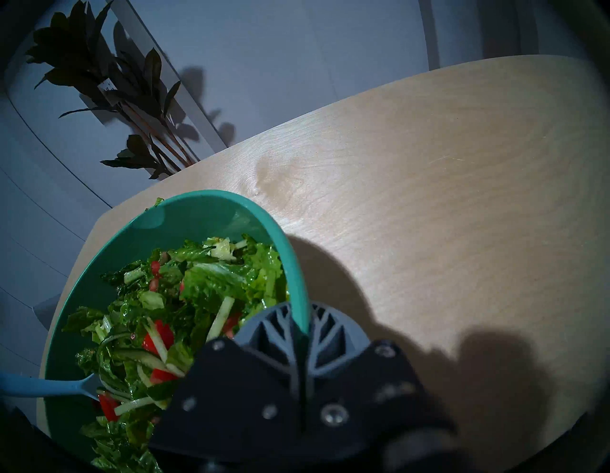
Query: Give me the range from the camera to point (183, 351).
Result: about 114 mm
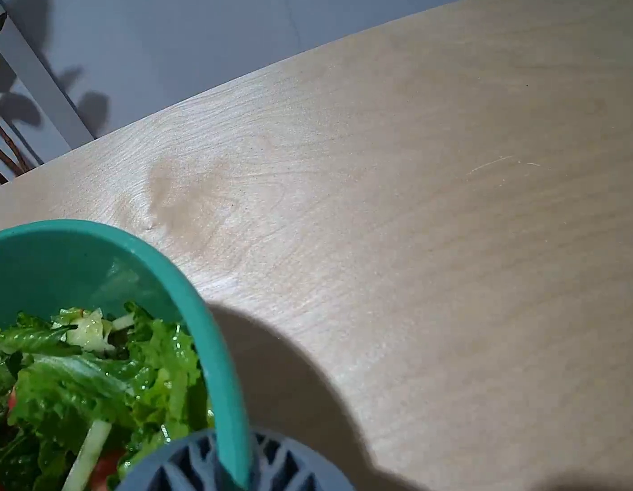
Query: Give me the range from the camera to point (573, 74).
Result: about 266 mm
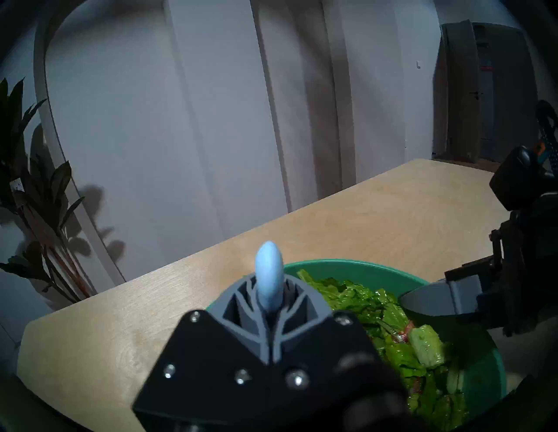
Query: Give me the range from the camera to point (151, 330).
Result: about 264 mm
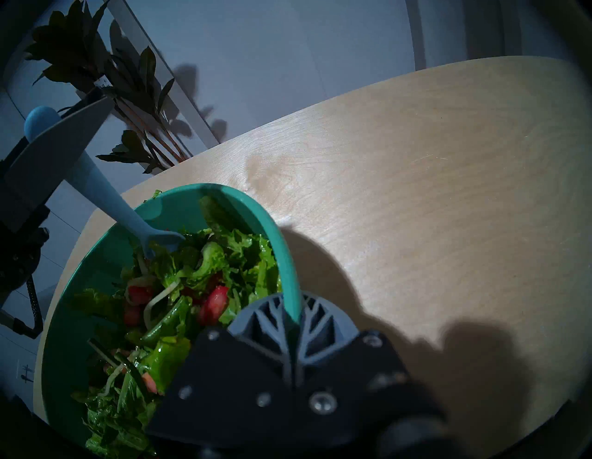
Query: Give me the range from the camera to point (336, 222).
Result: about 203 mm
